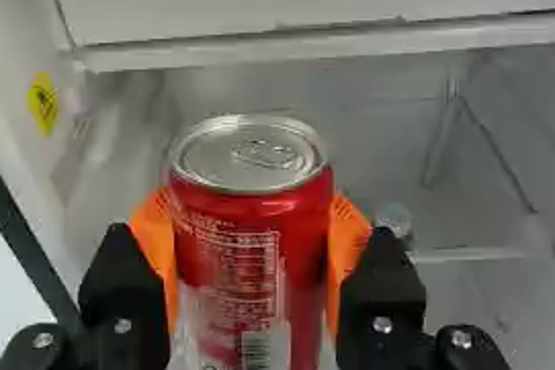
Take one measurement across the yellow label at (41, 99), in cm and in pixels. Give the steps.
Real size ≈ 3.2 cm
Edges: (36, 77), (50, 133)
Size in pixels = sqrt((50 - 36)^2 + (133 - 77)^2) = 58 px
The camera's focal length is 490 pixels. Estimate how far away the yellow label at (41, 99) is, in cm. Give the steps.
Depth = focal length * real size / size in pixels = 490 * 3.2 / 58 = 27.0 cm
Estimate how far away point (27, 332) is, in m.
0.12
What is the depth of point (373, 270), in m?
0.14
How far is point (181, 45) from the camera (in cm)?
27.9
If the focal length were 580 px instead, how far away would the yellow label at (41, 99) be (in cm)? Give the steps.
Depth = focal length * real size / size in pixels = 580 * 3.2 / 58 = 32.0 cm
